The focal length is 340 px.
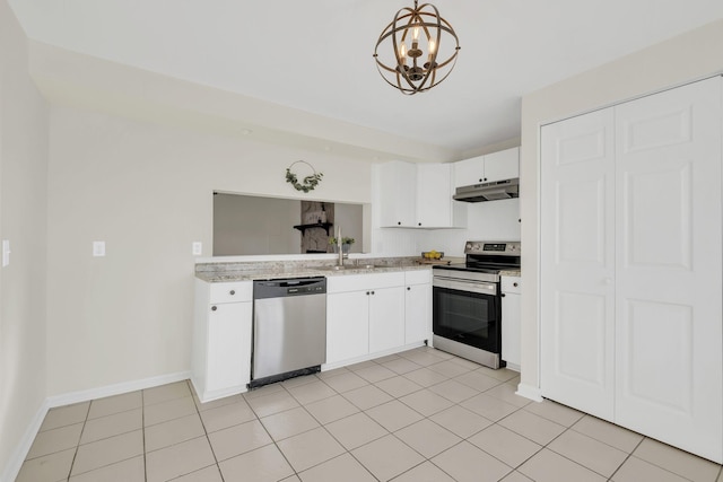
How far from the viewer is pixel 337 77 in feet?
7.81

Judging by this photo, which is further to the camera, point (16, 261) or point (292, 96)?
point (292, 96)

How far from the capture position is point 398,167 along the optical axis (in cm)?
397

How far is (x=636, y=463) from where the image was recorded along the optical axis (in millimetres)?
1831

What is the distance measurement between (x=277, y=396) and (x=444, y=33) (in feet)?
8.76

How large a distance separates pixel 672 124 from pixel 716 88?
0.23m

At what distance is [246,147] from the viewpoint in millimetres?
3182

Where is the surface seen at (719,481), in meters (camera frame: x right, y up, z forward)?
(1.77, -1.19, 1.69)

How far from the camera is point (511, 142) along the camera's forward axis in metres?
3.81

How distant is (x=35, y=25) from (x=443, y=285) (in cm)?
357

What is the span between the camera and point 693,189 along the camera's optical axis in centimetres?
189

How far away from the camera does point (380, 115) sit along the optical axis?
3.07m

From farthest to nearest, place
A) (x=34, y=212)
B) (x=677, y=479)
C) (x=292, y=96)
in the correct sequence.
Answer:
1. (x=292, y=96)
2. (x=34, y=212)
3. (x=677, y=479)

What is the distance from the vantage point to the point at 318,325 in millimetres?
2980

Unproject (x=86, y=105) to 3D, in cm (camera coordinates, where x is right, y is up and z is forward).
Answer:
(-193, 95, 241)

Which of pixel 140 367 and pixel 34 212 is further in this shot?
pixel 140 367

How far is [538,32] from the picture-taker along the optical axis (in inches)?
74.3

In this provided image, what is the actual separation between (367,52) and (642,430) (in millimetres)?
2830

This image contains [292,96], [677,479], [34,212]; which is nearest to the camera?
[677,479]

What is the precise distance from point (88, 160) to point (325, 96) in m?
1.82

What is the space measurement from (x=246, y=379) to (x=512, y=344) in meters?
2.28

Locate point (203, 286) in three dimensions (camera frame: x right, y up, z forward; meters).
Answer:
(-1.21, -0.35, 2.63)

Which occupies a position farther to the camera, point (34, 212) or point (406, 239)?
point (406, 239)
